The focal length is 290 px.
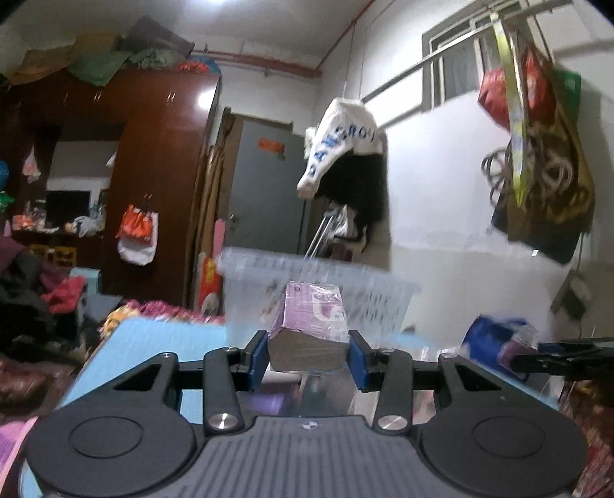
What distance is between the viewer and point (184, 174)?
2.18 meters

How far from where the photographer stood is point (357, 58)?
74.46 inches

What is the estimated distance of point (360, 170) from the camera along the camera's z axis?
145.0 cm

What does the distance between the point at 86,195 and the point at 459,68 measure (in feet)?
10.32

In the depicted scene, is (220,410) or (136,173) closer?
(220,410)

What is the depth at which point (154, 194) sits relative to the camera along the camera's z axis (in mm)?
2123

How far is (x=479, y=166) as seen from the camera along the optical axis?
2.917 feet

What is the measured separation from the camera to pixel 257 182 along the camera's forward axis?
270.8 cm

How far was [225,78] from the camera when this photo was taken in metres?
2.62

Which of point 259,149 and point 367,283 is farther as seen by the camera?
point 259,149

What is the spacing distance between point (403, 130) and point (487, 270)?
0.93 meters

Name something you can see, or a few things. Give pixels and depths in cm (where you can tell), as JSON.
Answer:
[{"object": "blue table", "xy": [154, 341], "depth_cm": 35.3}, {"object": "purple plastic-wrapped pack", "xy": [310, 326]}]

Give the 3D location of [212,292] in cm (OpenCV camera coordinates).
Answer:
(-88.5, 19.4, 257.5)

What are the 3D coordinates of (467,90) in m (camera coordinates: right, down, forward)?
(0.749, -0.847, 0.975)

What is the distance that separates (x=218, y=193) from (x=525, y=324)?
2.72 metres

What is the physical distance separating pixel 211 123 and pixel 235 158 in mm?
468

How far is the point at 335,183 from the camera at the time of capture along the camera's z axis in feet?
4.54

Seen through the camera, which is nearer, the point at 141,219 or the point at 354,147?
the point at 354,147
